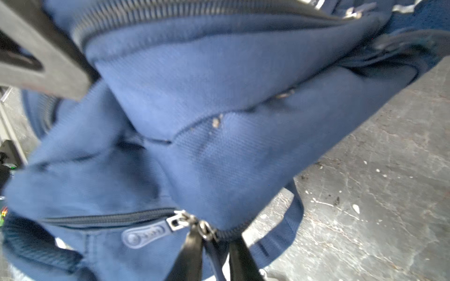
Input: Is the zipper located at (111, 15) to the gripper's left or to its right? Reply in plain English.
Output: Left, as far as I can tell.
Input: In the robot's wrist image, does the tool tip move up or down to aim at the backpack located at (233, 87)? Reply in plain English.
Output: Shift up.
Input: How far is the backpack located at (233, 87) laterally from where the fingertips are? Reply in plain English.
Output: 0.2 in to the right, roughly.
